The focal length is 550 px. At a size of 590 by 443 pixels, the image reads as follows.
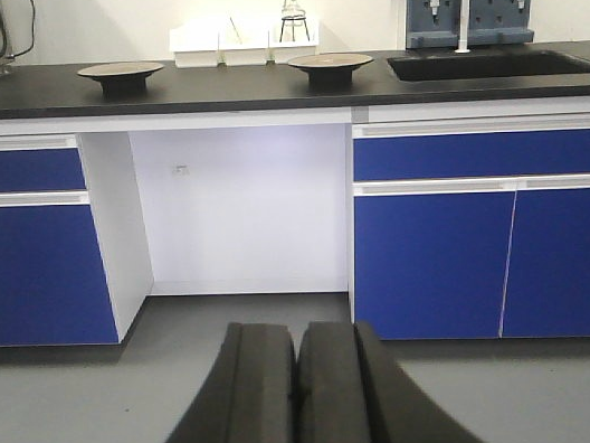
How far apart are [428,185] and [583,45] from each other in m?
0.903

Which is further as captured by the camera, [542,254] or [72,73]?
[72,73]

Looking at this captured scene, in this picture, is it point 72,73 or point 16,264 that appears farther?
point 72,73

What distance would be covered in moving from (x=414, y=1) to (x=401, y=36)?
0.395ft

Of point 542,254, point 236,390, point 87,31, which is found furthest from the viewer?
point 87,31

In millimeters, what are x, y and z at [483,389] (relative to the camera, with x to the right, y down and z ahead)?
(488, 436, 1438)

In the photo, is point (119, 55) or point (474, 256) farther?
point (119, 55)

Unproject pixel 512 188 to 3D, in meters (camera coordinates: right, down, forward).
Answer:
(0.528, -0.080, 1.343)

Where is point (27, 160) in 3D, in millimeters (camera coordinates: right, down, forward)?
(-662, -151, 1377)

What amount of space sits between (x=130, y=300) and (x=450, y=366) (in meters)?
0.963

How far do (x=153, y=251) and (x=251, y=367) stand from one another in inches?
72.58

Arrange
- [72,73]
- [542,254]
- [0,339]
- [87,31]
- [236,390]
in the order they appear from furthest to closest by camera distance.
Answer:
1. [87,31]
2. [72,73]
3. [0,339]
4. [542,254]
5. [236,390]

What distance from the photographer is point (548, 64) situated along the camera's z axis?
66.05 inches

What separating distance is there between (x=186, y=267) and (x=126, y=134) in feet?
1.620

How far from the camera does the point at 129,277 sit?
1.691 metres

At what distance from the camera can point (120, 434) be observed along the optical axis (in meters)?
1.389

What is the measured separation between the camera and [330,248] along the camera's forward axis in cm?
184.2

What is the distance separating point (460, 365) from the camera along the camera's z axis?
153.0 centimetres

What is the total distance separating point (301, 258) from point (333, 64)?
729 millimetres

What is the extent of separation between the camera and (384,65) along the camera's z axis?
1.614 meters

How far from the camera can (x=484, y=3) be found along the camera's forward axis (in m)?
1.829

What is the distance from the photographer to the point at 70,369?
1.630m

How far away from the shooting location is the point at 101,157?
1.493 meters
